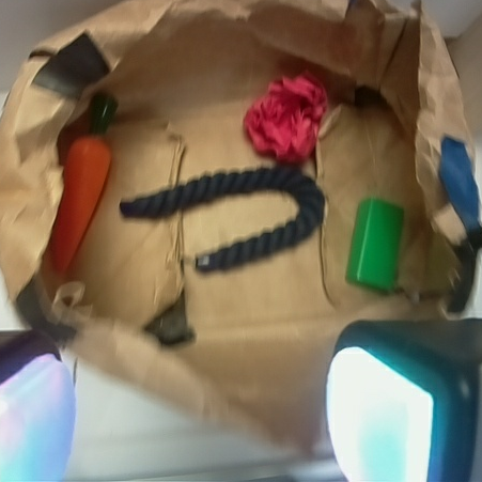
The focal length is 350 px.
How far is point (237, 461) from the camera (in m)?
0.231
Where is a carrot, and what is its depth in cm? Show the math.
Location: (81, 196)
Edges: (62, 274), (103, 94)
Span in the image = √((103 - 62)² + (274 - 94)²) = 185 px
Actual span ≈ 13.1 cm
Distance from the camera = focal length × actual span / span in the image = 350 × 13.1 / 185 = 24.8 cm
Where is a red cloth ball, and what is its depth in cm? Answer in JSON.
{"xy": [286, 117], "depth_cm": 23.9}
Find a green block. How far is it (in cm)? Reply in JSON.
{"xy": [375, 244], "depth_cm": 24.1}
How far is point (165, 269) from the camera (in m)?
0.246
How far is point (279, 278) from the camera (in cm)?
24.8
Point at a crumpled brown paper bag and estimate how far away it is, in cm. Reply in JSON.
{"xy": [217, 33], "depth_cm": 22.9}
